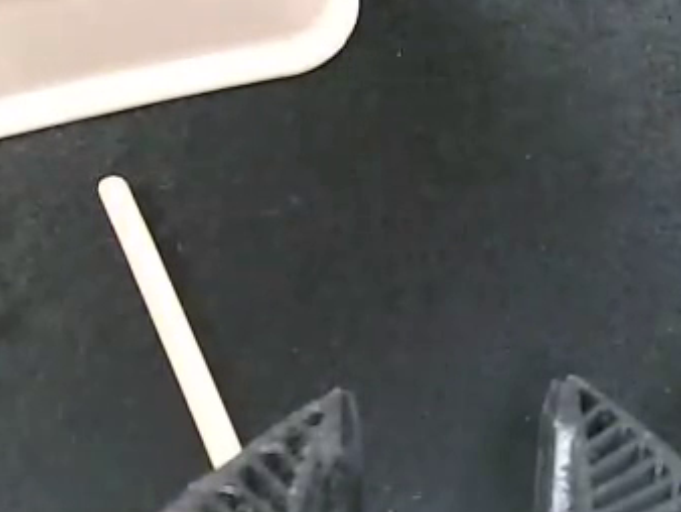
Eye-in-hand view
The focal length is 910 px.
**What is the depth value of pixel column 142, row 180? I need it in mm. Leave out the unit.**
194

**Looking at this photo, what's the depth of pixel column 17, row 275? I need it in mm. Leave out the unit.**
189

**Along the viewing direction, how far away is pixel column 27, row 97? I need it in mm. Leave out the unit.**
190

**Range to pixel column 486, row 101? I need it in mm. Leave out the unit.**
194

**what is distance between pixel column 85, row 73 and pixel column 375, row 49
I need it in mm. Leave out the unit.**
59

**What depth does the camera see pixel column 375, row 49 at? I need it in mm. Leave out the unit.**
201

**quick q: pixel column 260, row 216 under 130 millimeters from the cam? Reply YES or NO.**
NO.

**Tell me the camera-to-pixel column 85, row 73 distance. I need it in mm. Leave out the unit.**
188

